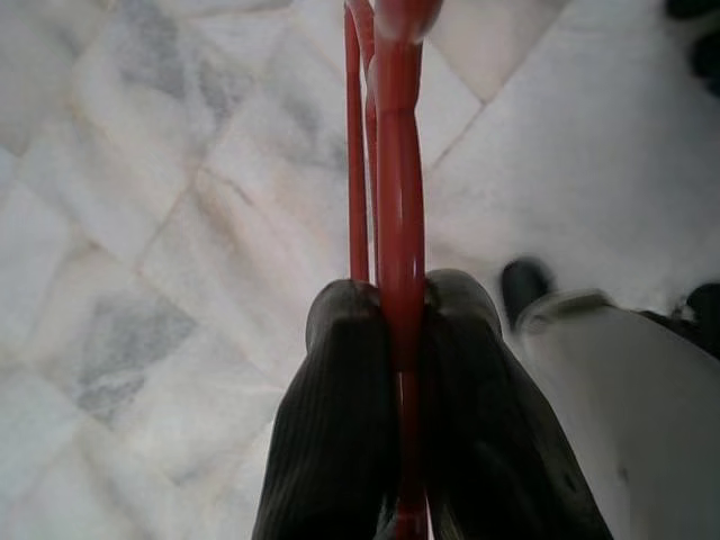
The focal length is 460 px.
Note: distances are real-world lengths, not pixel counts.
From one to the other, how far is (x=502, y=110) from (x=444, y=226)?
0.546 feet

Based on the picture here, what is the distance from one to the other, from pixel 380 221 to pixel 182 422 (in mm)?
777

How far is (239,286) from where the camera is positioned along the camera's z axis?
0.695 m

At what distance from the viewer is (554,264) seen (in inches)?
23.84

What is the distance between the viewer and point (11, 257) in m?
0.782

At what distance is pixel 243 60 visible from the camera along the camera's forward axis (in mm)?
657

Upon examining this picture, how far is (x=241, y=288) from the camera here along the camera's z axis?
69.5cm

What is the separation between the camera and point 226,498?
752 millimetres

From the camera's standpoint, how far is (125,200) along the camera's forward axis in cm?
71.8

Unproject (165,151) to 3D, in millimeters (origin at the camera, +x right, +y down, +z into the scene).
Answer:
(-301, -179, 695)

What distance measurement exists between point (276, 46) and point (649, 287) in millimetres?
600

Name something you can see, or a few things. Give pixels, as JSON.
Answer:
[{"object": "close red hanger", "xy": [394, 226]}]

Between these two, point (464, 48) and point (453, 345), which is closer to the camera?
point (453, 345)

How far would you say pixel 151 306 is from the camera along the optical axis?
73.0 cm

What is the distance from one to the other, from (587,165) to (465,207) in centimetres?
16.1

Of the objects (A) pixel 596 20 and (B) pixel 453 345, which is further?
(A) pixel 596 20

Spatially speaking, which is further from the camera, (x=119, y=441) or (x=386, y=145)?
(x=119, y=441)

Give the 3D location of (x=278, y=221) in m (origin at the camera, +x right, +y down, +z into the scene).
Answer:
(-0.125, -0.070, 0.671)
